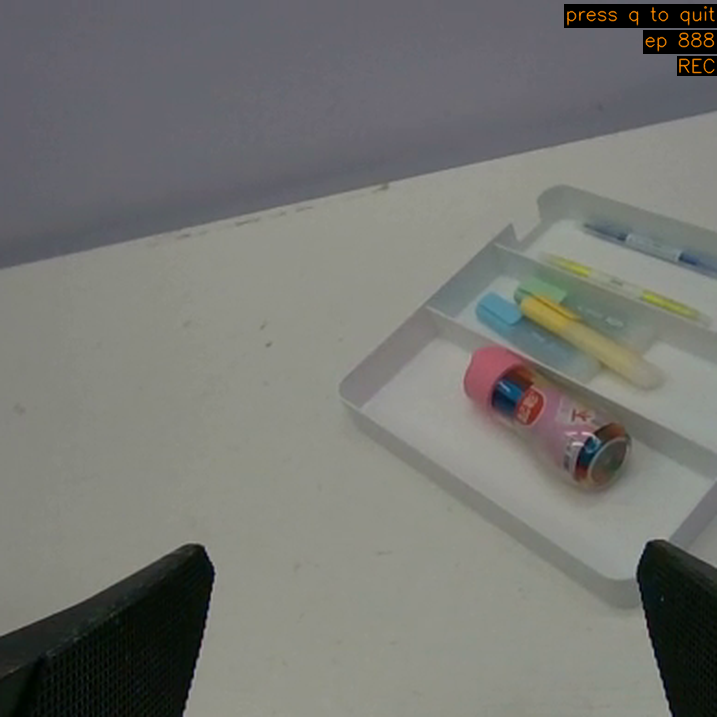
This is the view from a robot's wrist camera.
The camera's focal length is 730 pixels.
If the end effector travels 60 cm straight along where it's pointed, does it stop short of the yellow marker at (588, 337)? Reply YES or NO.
NO
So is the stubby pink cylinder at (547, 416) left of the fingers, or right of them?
Right for the stubby pink cylinder at (547, 416).
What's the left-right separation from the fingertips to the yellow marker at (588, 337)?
11.1 cm to the right, more or less.
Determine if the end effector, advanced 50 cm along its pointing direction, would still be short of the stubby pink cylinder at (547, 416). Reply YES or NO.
NO
